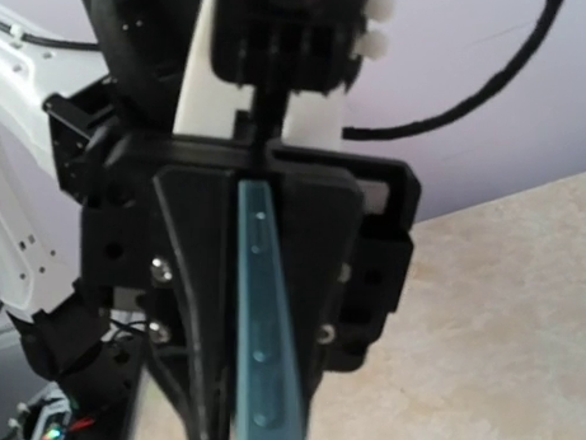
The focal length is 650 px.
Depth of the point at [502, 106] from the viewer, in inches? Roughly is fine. Approx. 30 inches.
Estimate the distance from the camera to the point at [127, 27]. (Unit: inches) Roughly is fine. Approx. 9 inches.
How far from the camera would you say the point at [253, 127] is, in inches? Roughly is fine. Approx. 8 inches.
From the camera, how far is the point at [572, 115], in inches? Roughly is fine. Approx. 30 inches.
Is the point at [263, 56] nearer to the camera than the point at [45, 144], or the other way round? The point at [263, 56].
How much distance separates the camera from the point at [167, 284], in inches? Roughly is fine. Approx. 7 inches.
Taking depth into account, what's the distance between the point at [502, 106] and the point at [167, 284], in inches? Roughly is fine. Approx. 26 inches.
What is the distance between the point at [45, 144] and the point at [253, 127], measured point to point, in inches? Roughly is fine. Approx. 7 inches.
